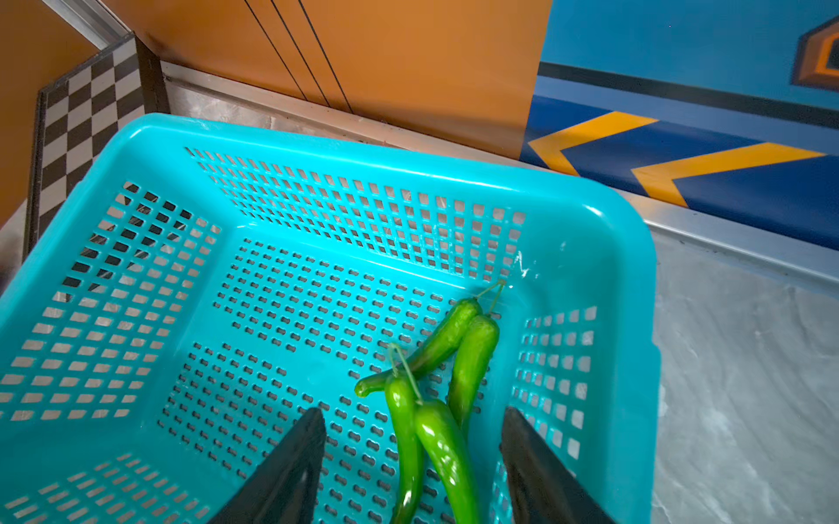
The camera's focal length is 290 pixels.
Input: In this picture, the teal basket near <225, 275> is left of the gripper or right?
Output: The answer is left.
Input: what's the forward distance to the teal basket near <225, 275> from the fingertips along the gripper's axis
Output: Close to 18.2 centimetres.
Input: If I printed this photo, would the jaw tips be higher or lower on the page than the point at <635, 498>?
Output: The jaw tips are higher in the photo.
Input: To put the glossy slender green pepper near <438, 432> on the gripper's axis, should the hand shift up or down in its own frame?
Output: Move down.
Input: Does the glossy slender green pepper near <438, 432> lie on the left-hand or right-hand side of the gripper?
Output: Right, judging by the image.
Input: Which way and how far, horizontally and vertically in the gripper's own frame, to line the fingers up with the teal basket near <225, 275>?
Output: The gripper should go 18.1 centimetres to the left and 5.5 centimetres down.
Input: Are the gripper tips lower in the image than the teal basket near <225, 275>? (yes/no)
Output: Yes.
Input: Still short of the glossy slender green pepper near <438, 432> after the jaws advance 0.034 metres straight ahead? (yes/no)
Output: yes
